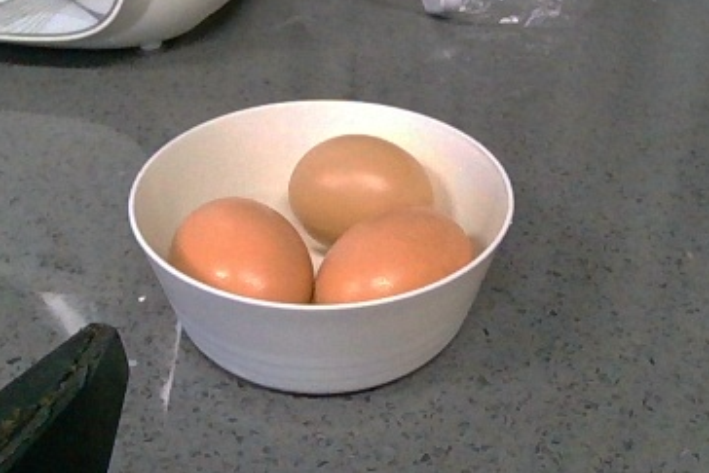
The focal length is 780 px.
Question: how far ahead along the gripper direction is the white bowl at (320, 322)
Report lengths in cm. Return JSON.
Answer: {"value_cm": 7.6}

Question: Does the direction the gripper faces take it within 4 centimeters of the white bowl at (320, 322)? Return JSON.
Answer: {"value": false}

